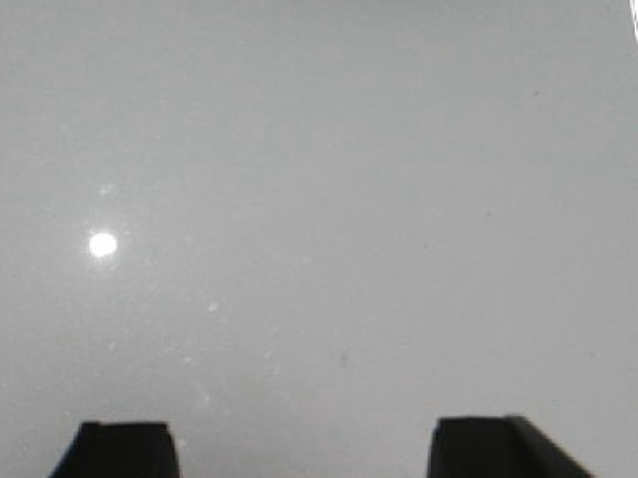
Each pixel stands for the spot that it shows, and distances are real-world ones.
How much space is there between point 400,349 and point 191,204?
12.2cm

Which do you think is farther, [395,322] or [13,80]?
[13,80]

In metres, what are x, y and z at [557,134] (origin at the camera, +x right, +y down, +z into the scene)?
(0.121, -0.053, 0.419)

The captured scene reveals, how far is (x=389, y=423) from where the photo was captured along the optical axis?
1.091ft

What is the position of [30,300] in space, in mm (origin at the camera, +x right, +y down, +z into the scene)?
(-129, 28, 354)

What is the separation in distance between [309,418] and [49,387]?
4.32 inches

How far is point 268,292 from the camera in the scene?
0.36 m

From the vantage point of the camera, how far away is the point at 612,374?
35.0 centimetres

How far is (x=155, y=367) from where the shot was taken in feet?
1.12

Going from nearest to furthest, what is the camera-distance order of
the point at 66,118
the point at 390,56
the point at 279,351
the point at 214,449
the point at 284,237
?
the point at 214,449, the point at 279,351, the point at 284,237, the point at 66,118, the point at 390,56

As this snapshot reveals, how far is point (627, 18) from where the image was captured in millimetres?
466

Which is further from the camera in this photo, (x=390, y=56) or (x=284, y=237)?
(x=390, y=56)

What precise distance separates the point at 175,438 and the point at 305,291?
87mm

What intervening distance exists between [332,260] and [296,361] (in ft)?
0.17

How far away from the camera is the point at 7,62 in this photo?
16.83 inches

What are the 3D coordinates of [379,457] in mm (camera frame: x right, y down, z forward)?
(24, 89, 325)

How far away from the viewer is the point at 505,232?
1.264 ft

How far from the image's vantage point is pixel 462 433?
0.348ft

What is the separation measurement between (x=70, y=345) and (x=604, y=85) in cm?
30.3

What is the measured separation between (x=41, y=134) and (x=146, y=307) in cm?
11.5

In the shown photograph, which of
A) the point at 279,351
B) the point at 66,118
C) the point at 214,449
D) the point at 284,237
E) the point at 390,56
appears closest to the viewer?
the point at 214,449

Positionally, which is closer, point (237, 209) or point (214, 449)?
point (214, 449)

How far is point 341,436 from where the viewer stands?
32.8 centimetres
